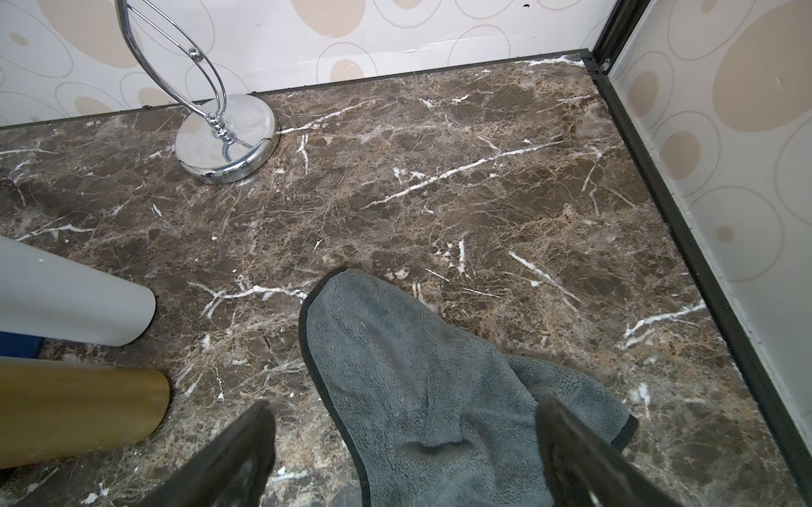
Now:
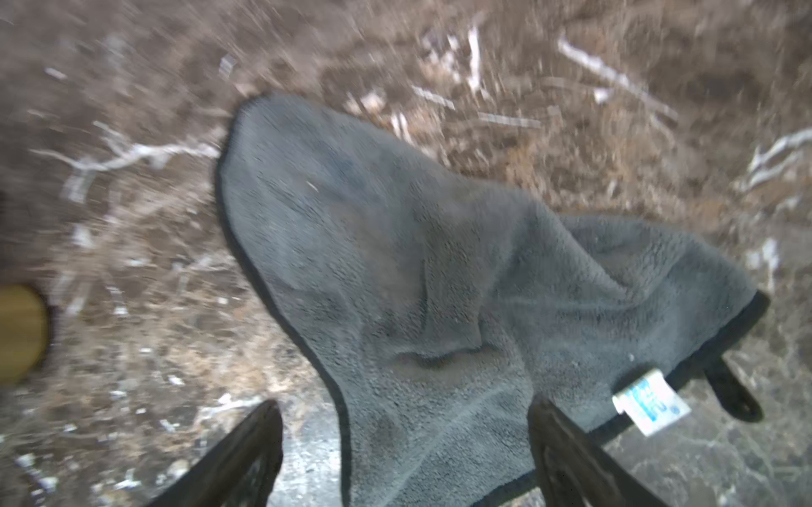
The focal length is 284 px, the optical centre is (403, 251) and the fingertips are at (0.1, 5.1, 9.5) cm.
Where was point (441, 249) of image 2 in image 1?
[437, 372]
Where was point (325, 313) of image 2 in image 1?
[361, 409]
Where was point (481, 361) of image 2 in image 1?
[460, 450]
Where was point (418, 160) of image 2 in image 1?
[426, 315]
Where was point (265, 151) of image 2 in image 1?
[338, 301]
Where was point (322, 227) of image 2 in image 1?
[367, 351]
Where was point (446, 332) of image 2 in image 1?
[440, 429]
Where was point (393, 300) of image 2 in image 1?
[407, 403]
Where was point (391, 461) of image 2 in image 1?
out of view
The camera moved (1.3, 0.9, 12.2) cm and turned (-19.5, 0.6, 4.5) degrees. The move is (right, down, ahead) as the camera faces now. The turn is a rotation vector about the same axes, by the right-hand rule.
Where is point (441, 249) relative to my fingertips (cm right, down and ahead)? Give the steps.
Match in image 1: (437, 372)
Lens distortion: small, but non-square pixels can throw off triangulation
Depth ≈ 15.3 cm
Right of the camera = (x − centre x) × depth / focal length = (441 − 403) × 15.3 / 284 = 2.0 cm
Down from the camera = (y − centre y) × depth / focal length = (249 − 251) × 15.3 / 284 = -0.1 cm
From the fingertips = (right, down, depth) − fingertips = (2.0, -0.1, 15.3) − (0.1, 5.1, 9.5) = (1.9, -5.2, 5.8) cm
If I closed now, would that point be between the fingertips? no
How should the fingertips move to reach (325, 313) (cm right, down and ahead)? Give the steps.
Match in image 1: (361, 409)
Lens distortion: small
Without the rotation = (361, 409) rotated by (19.5, -0.6, -4.5) degrees = (371, 302)
Parallax in x = 371 − 325 = 46 px
Pixels from centre = 371 − 403 = -32 px
Depth = (focal length × move right − pixels from centre × move ahead) / parallax = (284 × 1.3 − (-32) × 12.2) / 46 = (369.2 − (-390.4)) / 46 = 759.6 / 46 = 16.5 cm
Right of the camera ≈ -4.6 cm
Down from the camera ≈ 3.3 cm
From the fingertips = (right, down, depth) − fingertips = (-4.6, 3.3, 16.5) − (0.1, 5.1, 9.5) = (-4.7, -1.8, 7.0) cm
If I closed now, would that point be between the fingertips? no
